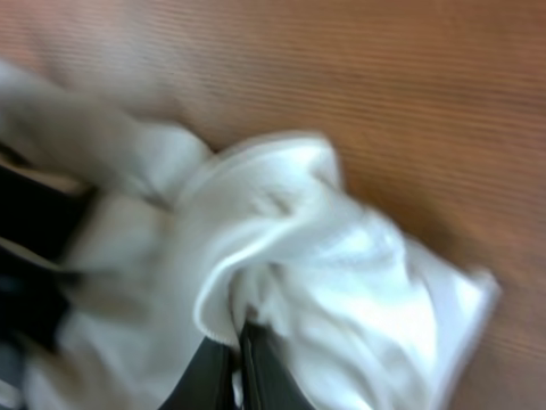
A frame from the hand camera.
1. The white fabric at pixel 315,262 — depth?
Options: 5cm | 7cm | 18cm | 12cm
12cm
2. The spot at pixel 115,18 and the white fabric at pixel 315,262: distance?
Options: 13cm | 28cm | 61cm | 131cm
13cm
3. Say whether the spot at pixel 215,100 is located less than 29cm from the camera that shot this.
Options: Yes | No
Yes
